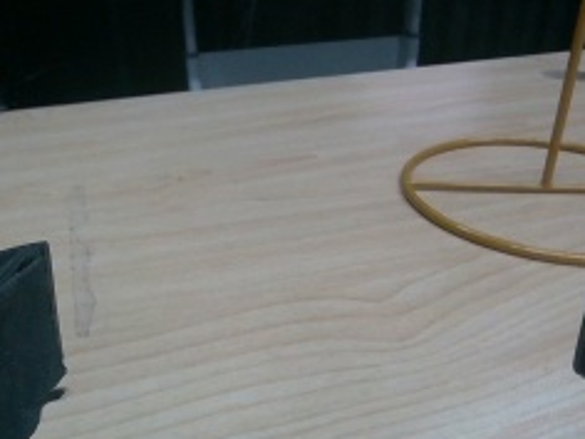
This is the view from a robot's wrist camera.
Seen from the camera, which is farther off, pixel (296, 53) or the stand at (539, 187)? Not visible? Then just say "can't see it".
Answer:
Pixel (296, 53) is the more distant one.
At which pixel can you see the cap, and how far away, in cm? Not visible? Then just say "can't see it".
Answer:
can't see it
